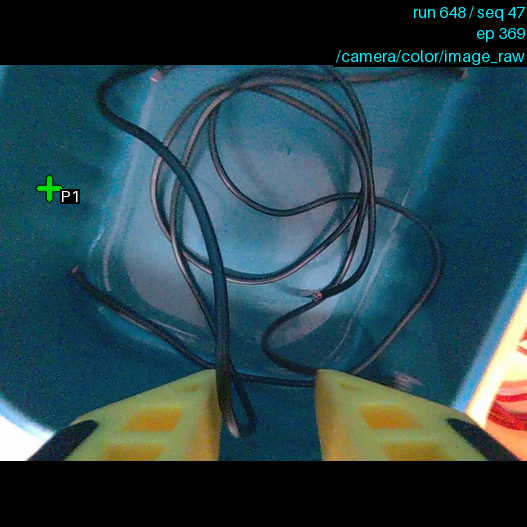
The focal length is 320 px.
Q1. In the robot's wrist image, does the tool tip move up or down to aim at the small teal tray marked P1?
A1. up

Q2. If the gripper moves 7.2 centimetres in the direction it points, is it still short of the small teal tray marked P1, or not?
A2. No.

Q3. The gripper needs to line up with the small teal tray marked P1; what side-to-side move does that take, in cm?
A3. left by 7.7

